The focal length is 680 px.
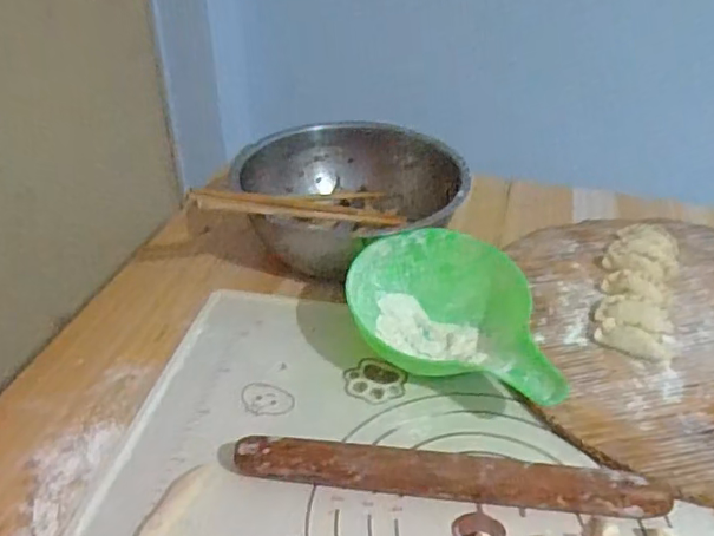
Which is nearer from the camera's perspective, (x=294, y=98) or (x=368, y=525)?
(x=368, y=525)

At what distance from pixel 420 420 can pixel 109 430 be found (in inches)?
8.94

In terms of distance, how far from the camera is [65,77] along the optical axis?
827 mm

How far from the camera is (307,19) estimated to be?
3.680ft

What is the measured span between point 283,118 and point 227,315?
66.8 cm

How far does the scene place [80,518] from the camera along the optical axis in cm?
43.7

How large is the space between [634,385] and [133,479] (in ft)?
1.226

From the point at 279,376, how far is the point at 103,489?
15.3cm

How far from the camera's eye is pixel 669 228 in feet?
2.312

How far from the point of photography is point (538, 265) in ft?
2.162

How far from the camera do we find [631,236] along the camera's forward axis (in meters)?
0.676

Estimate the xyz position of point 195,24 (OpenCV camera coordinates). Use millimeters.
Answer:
(-266, -401, 1120)

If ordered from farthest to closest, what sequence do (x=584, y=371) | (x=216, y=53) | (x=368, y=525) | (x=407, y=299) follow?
1. (x=216, y=53)
2. (x=407, y=299)
3. (x=584, y=371)
4. (x=368, y=525)

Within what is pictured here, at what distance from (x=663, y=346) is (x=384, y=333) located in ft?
0.747

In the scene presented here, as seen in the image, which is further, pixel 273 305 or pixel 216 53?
pixel 216 53

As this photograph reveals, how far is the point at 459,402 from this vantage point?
52.4 centimetres

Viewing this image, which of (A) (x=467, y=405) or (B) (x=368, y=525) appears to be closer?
(B) (x=368, y=525)

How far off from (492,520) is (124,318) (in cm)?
36.1

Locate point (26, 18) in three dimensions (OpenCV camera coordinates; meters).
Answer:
(-0.372, -0.281, 0.767)

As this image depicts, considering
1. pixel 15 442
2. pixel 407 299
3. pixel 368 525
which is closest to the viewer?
pixel 368 525

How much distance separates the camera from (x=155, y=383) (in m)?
0.534

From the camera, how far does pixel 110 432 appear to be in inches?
19.33

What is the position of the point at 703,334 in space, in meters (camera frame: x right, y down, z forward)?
(0.292, 0.056, 0.572)
